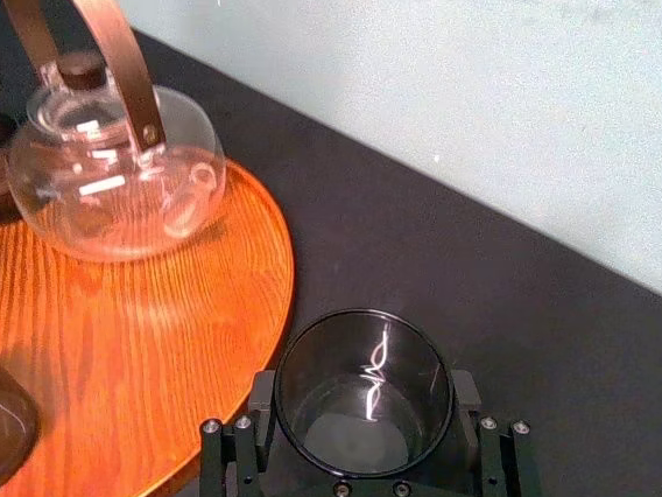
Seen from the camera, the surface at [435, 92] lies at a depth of 35.3 cm.
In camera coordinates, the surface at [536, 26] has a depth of 26.9 cm.
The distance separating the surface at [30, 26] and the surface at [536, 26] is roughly 32.2 cm.
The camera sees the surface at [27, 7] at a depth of 29.5 cm.
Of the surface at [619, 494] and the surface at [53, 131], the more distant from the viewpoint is the surface at [53, 131].
